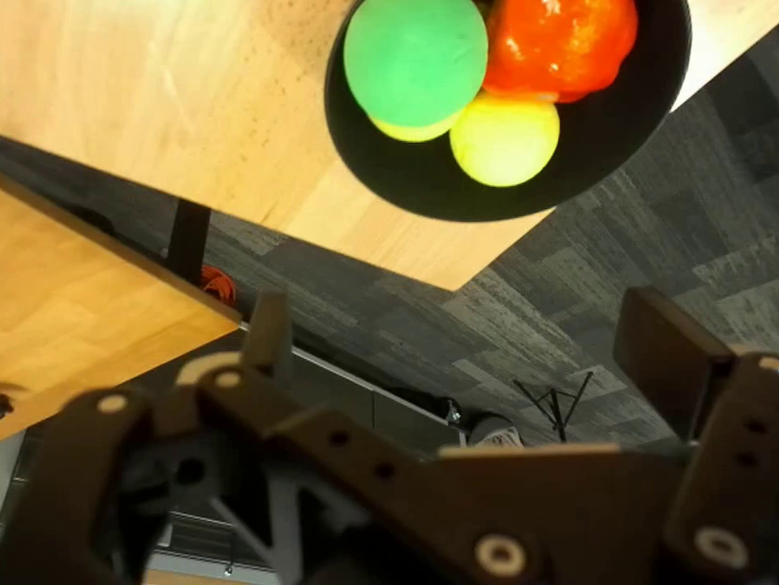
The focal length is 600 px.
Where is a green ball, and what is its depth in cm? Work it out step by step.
Position in the image: (417, 39)
Edge pixels: (344, 63), (486, 63)
Apparent span = 486 − 344 = 142 px
Actual span ≈ 6.2 cm
Distance = focal length × actual span ÷ apparent span = 600 × 6.2 ÷ 142 = 26.2 cm
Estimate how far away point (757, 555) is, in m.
0.07
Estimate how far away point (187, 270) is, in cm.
88.4
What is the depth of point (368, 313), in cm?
206.7
